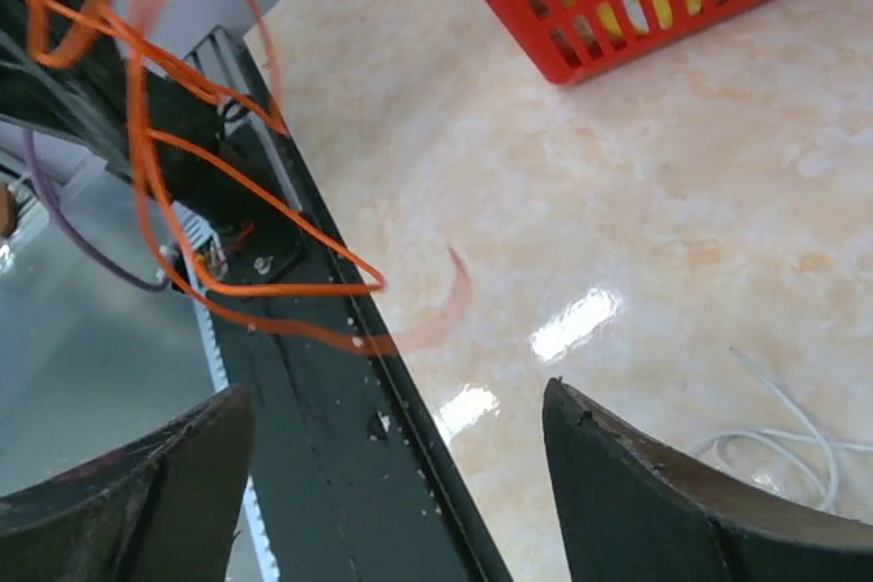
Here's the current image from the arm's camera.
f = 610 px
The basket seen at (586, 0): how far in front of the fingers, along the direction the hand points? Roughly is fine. 27 cm
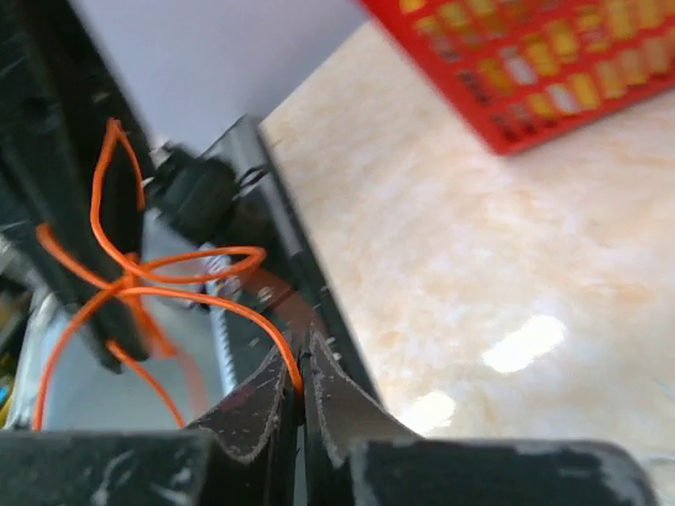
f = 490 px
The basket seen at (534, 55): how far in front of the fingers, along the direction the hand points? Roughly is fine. 23 cm
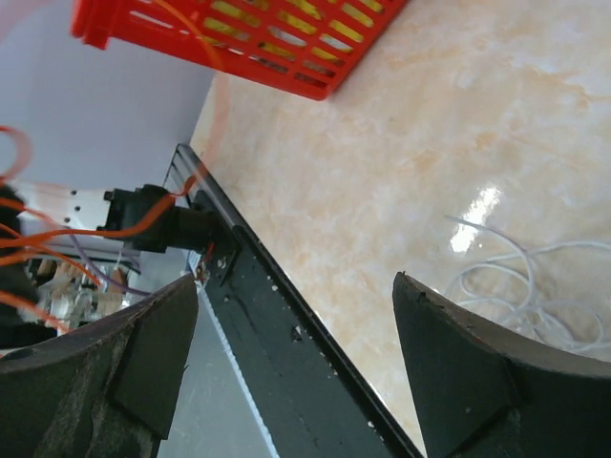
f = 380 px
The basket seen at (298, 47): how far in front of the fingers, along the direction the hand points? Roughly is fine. 27 cm
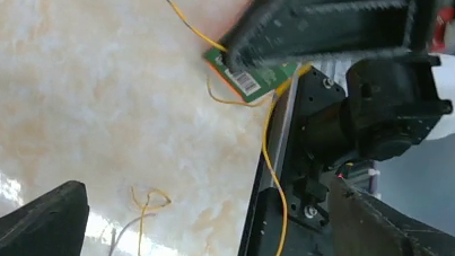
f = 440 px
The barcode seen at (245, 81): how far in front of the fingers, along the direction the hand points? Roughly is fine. 25 cm
